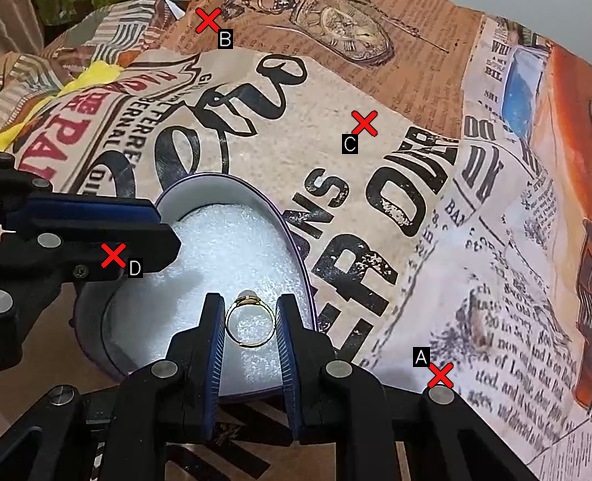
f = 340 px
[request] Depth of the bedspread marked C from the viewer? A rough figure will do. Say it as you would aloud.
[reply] Two hundred twenty-seven millimetres.
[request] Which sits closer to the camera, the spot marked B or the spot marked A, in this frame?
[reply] The spot marked A.
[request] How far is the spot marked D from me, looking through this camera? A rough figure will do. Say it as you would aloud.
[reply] Ninety-one millimetres.
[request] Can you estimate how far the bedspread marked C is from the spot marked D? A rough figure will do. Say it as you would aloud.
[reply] One hundred ninety-two millimetres.
